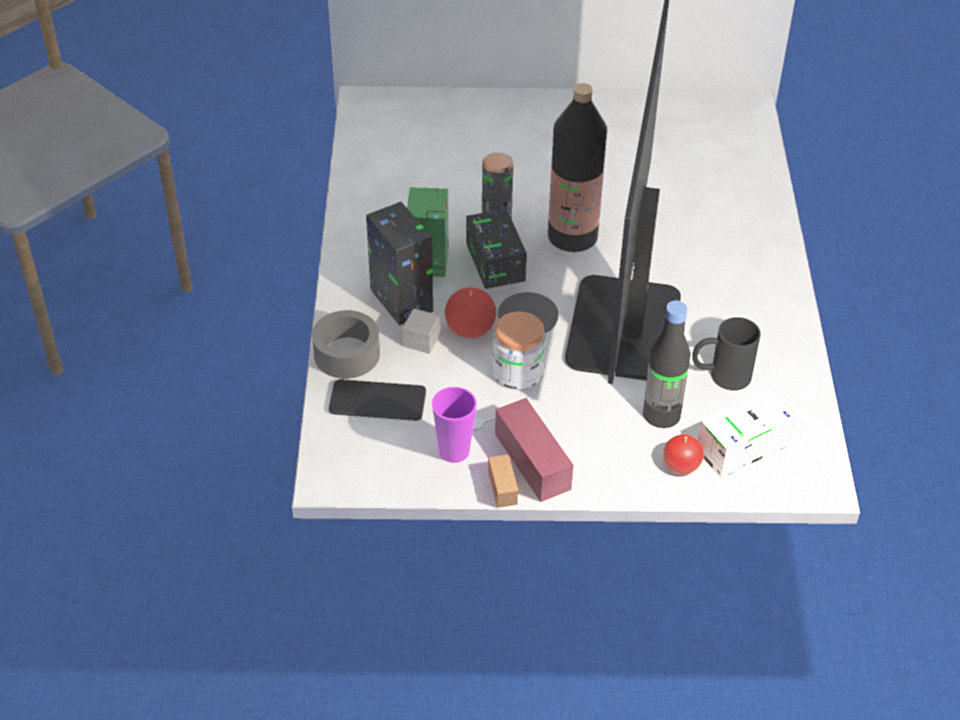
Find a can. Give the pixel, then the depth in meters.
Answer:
[497,182], 2.592 meters

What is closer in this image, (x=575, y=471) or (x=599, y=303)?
(x=575, y=471)

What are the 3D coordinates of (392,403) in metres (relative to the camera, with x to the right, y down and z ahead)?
(-0.135, 0.067, 2.383)

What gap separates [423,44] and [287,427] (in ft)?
3.177

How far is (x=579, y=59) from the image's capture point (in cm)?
290.5

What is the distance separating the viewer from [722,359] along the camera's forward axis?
238.1 cm

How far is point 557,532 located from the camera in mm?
3224

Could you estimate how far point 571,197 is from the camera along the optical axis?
8.358ft

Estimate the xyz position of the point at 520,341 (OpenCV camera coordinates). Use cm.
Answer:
(6.2, -2.8, 234.7)

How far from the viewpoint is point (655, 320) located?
2510 millimetres

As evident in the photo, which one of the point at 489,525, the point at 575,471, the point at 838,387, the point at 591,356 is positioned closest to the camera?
the point at 575,471

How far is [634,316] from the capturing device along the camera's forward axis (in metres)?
2.447

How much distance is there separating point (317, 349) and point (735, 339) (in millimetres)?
657

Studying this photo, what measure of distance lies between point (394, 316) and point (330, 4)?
0.670m

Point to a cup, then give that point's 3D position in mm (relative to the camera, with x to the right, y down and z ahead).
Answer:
[454, 422], at (-37, 91, 2230)

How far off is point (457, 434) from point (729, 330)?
47.5 centimetres

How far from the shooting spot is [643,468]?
2.309 m

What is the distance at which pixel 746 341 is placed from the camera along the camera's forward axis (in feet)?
7.926
